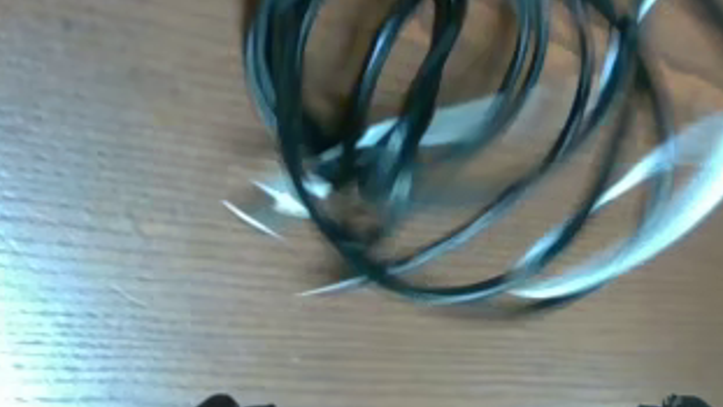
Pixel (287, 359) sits 29 cm from the camera.
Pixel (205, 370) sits 27 cm from the camera.
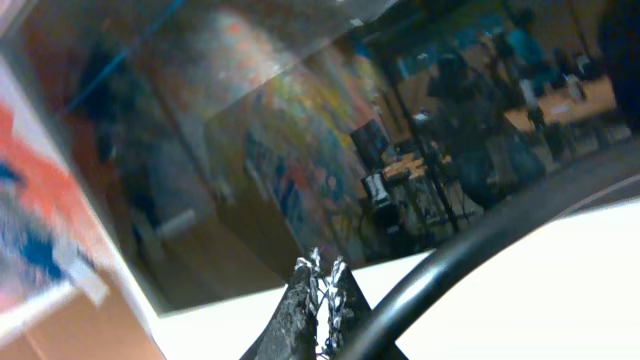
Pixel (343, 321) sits 6 cm from the camera.
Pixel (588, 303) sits 51 cm from the camera.
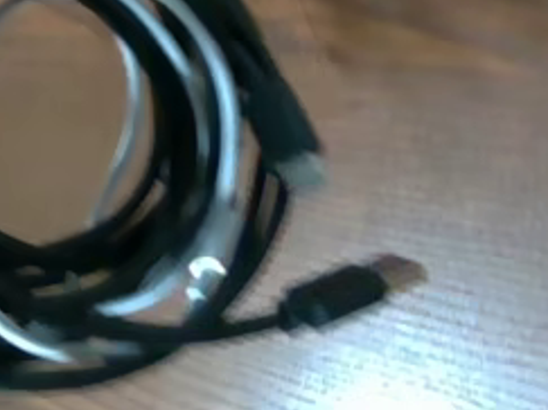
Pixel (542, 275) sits 25 cm from the camera.
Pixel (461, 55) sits 26 cm from the camera.
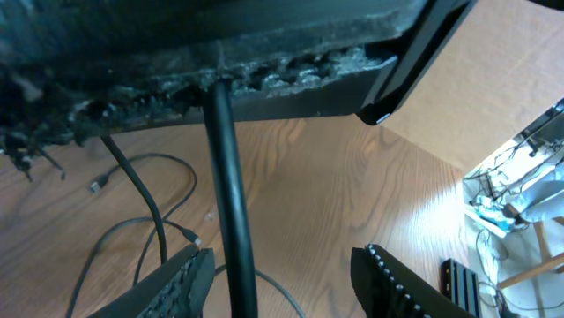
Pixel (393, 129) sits 84 cm from the camera.
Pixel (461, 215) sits 69 cm from the camera.
